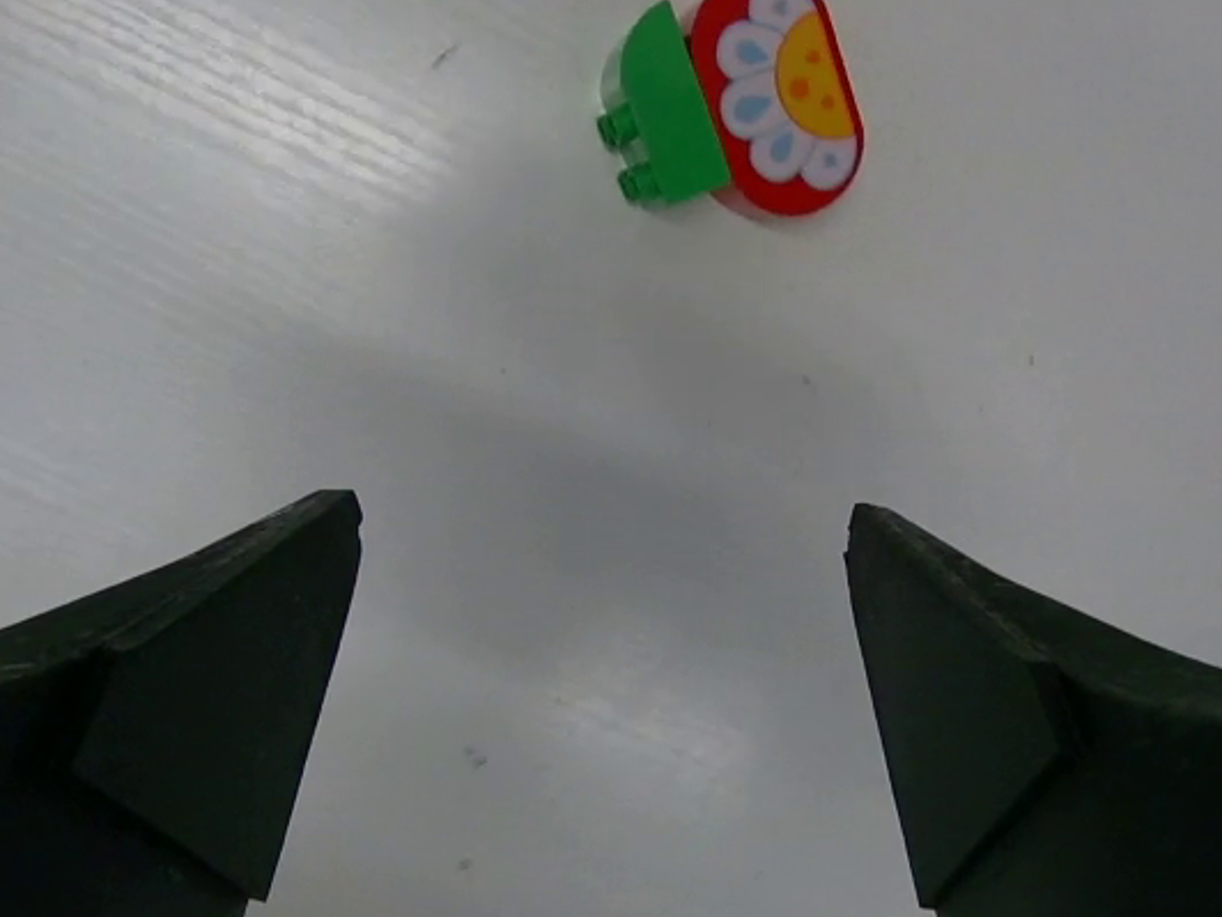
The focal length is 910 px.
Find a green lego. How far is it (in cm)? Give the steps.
Location: (662, 113)
Endpoints: (626, 42), (681, 198)
Span in the image = √((681 - 626)² + (198 - 42)²) = 165 px
Actual span ≈ 4.1 cm
Distance = focal length · actual span / span in the image = 910 · 4.1 / 165 = 22.6 cm
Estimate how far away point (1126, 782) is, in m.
0.065
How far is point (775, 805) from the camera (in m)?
0.316
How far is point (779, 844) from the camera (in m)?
0.320
